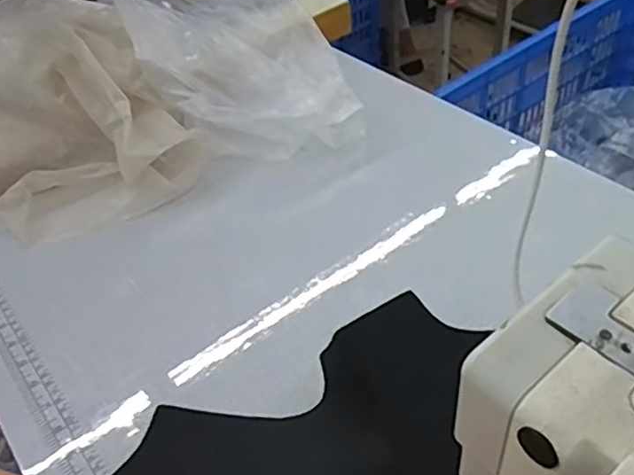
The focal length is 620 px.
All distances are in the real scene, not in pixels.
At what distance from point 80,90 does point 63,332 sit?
0.872 ft

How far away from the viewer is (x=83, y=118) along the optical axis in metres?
0.64

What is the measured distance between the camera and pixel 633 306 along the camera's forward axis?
21.2cm

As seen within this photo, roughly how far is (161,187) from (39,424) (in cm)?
25.8

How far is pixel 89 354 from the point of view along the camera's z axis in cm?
50.2

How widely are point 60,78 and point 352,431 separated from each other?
46.9 centimetres

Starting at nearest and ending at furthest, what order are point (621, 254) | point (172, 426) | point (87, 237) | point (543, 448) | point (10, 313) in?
1. point (543, 448)
2. point (621, 254)
3. point (172, 426)
4. point (10, 313)
5. point (87, 237)

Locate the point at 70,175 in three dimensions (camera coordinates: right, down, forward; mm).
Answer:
(-257, -65, 623)

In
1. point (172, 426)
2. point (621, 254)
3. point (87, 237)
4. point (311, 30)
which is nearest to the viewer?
point (621, 254)

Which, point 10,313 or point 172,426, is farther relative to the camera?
point 10,313

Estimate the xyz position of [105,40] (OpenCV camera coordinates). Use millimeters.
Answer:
(-230, -214, 644)

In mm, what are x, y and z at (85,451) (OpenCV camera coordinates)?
(-166, 153, 436)

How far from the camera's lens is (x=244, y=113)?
59.5 cm

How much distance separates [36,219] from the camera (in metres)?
0.61

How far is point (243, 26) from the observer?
2.531 ft

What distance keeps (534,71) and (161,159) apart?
2.453 ft

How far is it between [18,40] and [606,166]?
918mm

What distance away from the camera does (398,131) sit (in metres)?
0.67

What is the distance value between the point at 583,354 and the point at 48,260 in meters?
0.51

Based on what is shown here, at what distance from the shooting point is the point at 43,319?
0.53m

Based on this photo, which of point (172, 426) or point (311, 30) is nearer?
point (172, 426)

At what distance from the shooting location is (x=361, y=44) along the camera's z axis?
62.78 inches

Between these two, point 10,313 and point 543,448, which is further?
point 10,313
